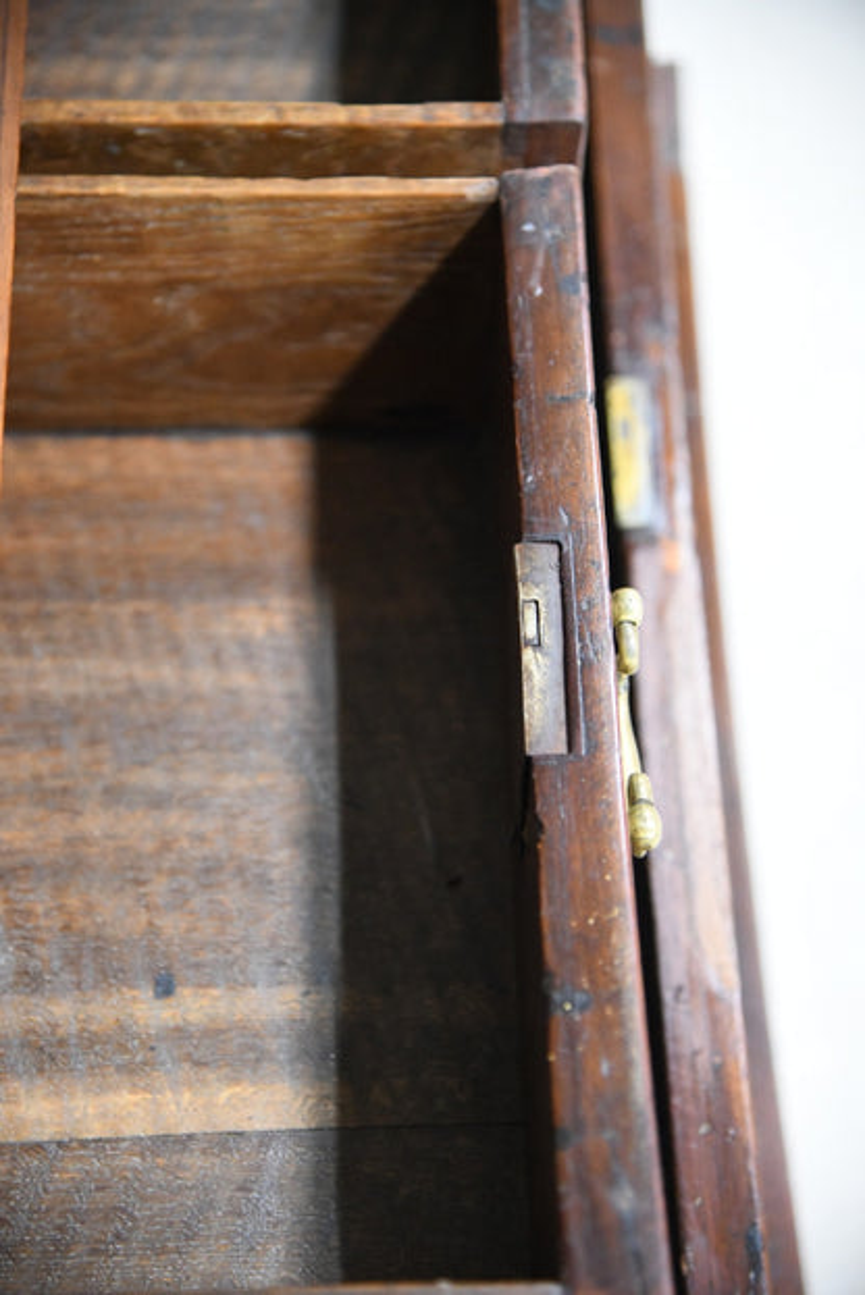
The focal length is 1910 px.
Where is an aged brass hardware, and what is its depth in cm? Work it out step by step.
Pixel: (626, 726)
Endpoints: (622, 589), (643, 857)
Size in pixels = √((643 − 622)² + (857 − 589)²) = 269 px
Actual size ≈ 7.7 cm
Distance from the camera = focal length × actual size / size in pixels = 1910 × 7.7 / 269 = 54.7 cm
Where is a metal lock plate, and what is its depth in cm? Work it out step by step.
Pixel: (541, 647)
Endpoints: (537, 541), (547, 753)
Size in pixels = √((547 − 537)² + (753 − 541)²) = 212 px
Actual size ≈ 5.9 cm
Distance from the camera = focal length × actual size / size in pixels = 1910 × 5.9 / 212 = 53.2 cm
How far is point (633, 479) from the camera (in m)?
0.631
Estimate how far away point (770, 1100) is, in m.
0.631
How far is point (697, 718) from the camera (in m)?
0.622
